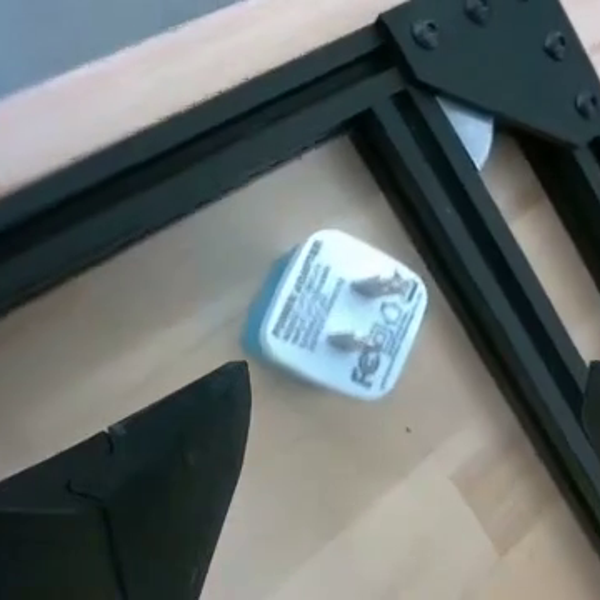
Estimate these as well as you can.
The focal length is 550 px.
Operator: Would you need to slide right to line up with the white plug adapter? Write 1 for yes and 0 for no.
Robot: 0
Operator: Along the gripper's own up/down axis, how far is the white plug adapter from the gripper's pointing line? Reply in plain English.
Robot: The up/down offset of the white plug adapter from the tool axis, in the tool frame, is 0.4 inches up.
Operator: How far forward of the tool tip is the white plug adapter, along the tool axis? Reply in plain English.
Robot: The white plug adapter lies ahead of the gripper tips, along the gripper axis, by 0.5 inches.
